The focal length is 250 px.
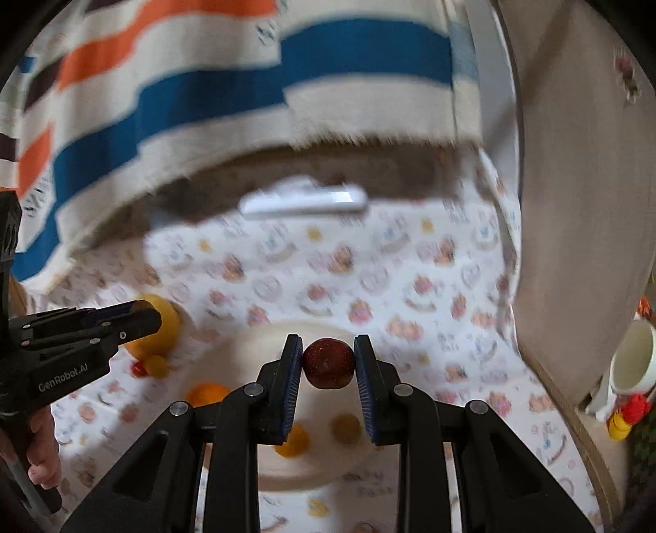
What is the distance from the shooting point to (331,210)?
0.26 metres

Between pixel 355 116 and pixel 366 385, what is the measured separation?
0.612 feet

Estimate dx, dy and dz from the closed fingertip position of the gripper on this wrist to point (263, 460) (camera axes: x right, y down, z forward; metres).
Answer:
(-0.053, 0.111, 0.029)

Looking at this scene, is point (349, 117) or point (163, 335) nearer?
point (349, 117)

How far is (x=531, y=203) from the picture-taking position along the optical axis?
0.22 metres

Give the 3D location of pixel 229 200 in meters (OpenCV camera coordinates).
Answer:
(-0.149, -0.116, 0.351)

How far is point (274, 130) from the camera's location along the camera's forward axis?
0.27 meters

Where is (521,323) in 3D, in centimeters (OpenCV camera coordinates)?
(25.5, 6.2, 25.6)

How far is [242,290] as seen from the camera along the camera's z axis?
0.31 m

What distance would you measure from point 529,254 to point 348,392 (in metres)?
0.27

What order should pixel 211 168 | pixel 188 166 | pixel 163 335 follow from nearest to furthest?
pixel 188 166
pixel 163 335
pixel 211 168

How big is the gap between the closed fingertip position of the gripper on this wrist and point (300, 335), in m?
0.15

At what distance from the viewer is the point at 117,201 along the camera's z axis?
0.696 ft

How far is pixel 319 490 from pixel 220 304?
0.837 ft

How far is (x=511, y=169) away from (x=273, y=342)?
37.4 centimetres

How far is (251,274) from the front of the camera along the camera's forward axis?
297 millimetres

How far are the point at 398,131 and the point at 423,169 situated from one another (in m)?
0.11

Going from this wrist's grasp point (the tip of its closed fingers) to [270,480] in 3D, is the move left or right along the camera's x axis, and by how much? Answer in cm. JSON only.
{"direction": "left", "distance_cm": 4.3}

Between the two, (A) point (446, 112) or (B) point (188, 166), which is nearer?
(A) point (446, 112)

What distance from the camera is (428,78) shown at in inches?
5.88

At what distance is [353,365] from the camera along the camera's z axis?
0.354 feet

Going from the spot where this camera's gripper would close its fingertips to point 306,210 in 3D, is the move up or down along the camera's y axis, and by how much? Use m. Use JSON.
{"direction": "up", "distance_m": 0.106}

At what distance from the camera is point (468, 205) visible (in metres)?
0.26

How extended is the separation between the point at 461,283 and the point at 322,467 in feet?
0.86

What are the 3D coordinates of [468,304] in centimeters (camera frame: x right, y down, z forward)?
(18.8, 3.7, 29.8)

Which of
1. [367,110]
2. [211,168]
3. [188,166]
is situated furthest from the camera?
[211,168]

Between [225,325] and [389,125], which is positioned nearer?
[389,125]
